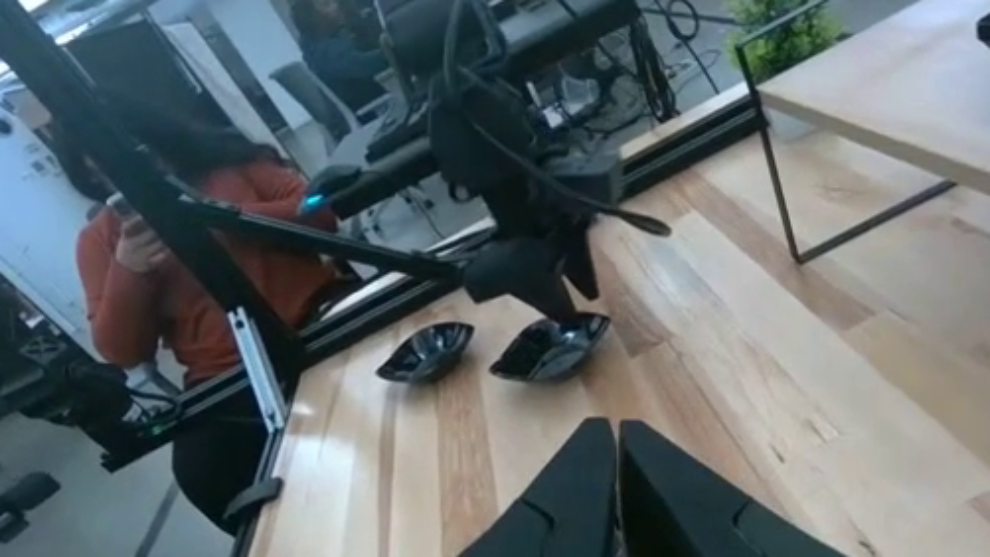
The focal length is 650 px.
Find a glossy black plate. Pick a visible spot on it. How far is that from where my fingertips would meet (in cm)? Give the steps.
Where the fingertips would meet: at (616, 444), depth ~ 10.9 cm
Glossy black plate: at (427, 352), depth ~ 63.6 cm
Ahead = object depth - fingertip depth = 63.6 - 10.9 = 52.7 cm
Right of the fingertips ~ -13.5 cm
Down from the fingertips ~ -0.1 cm
Straight-line distance = sqrt(ahead**2 + right**2 + down**2) = sqrt(52.7**2 + (-13.5)**2 + (-0.1)**2) = 54.4 cm
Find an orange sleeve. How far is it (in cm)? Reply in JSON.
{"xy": [121, 291], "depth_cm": 103.3}
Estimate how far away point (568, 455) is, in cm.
9.0
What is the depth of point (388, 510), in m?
0.497
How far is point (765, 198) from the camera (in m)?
0.630
